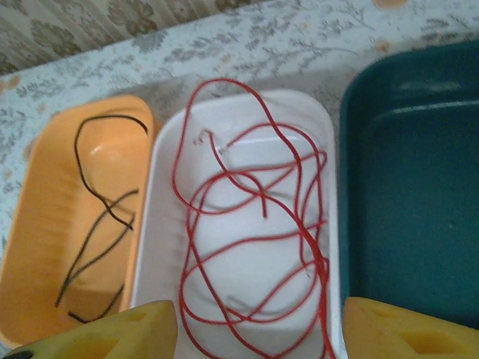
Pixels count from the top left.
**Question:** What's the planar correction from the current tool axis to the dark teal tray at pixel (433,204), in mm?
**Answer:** Right by 147mm and down by 46mm.

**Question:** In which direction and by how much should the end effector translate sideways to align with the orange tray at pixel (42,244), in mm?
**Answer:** Left by 233mm.

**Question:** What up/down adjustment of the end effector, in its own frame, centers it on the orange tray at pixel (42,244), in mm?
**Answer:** Down by 123mm.

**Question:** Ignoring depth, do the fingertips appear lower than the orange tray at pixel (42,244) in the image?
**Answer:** Yes.

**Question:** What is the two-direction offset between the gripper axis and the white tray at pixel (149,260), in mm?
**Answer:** Left by 91mm and down by 94mm.

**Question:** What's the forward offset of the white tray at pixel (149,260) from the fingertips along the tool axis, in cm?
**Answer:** Around 15.3cm.

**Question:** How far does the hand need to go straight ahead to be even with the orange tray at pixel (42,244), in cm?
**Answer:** Around 22.1cm.

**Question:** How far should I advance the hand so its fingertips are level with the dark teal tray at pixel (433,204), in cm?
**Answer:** Around 16.3cm.

